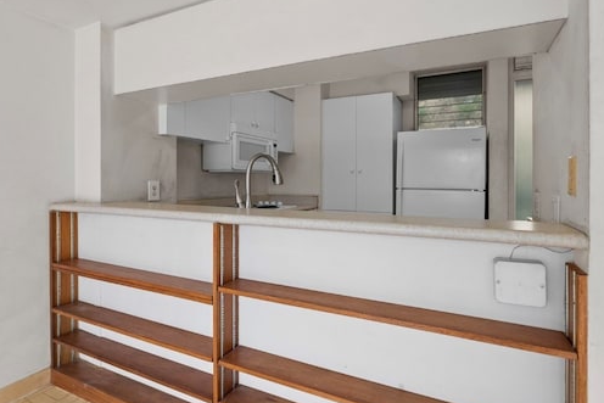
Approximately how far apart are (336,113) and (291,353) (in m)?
2.81

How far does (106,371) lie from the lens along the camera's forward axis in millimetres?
1904

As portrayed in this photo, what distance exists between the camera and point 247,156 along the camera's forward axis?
10.8 ft

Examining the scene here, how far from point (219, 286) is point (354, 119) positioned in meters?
2.71

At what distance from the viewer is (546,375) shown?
1.12 metres

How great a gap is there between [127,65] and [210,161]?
1.34 metres

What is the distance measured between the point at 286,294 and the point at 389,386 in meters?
0.49

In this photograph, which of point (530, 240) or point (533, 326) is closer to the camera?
point (530, 240)

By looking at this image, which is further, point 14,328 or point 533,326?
point 14,328

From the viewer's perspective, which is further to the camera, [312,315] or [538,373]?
[312,315]

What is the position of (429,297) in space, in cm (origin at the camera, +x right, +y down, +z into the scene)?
(43, 33, 122)

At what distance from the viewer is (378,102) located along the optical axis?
354 centimetres

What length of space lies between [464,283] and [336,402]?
620 millimetres

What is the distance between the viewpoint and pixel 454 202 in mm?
3192

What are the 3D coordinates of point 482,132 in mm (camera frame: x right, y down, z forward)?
(1569, -611, 3076)

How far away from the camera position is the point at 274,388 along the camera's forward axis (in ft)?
4.91

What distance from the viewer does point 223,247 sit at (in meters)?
1.43

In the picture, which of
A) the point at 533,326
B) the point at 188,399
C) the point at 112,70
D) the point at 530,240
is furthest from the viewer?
the point at 112,70

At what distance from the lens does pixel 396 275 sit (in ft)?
4.15

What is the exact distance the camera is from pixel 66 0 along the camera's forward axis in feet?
5.41

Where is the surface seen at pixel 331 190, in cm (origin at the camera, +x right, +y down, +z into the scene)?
(32, -13, 379)

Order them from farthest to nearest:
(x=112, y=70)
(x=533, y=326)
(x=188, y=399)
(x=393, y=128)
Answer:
1. (x=393, y=128)
2. (x=112, y=70)
3. (x=188, y=399)
4. (x=533, y=326)

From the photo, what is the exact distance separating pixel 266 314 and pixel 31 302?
4.42ft
